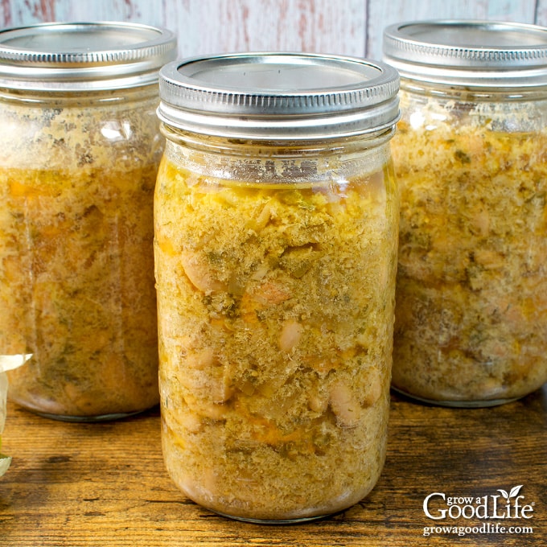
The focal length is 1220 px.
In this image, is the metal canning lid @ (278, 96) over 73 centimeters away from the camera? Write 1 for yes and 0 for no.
0

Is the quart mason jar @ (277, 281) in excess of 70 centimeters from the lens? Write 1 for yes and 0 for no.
0

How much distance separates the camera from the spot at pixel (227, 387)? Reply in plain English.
Depth: 48.7 centimeters.

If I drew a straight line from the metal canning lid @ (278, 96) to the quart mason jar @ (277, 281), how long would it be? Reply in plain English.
About 7.1 centimeters.

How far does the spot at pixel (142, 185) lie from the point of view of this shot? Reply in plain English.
That's 54.3 centimeters.

